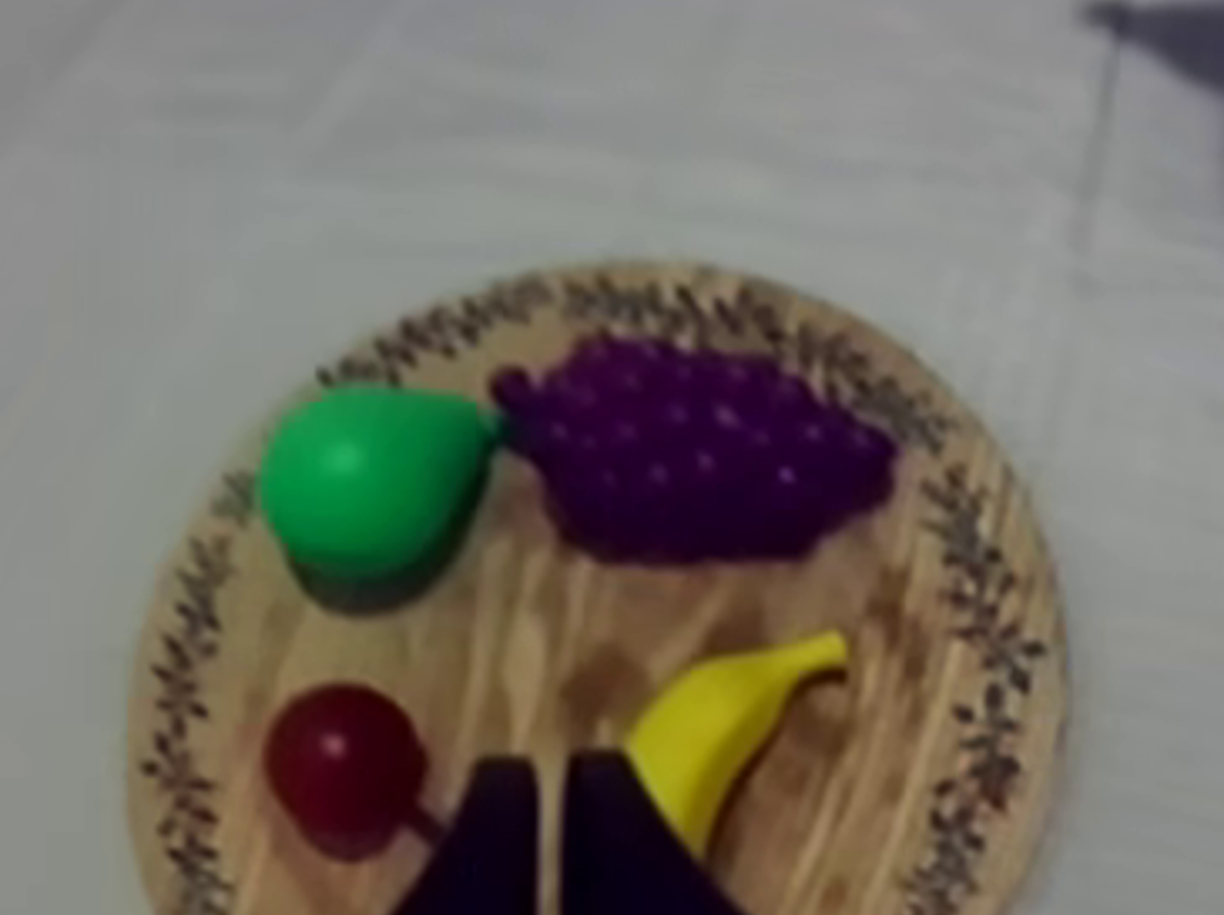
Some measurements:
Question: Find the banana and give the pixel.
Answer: (729, 725)

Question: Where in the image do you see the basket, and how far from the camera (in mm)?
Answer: Basket not visible

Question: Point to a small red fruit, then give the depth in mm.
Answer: (347, 759), 403mm

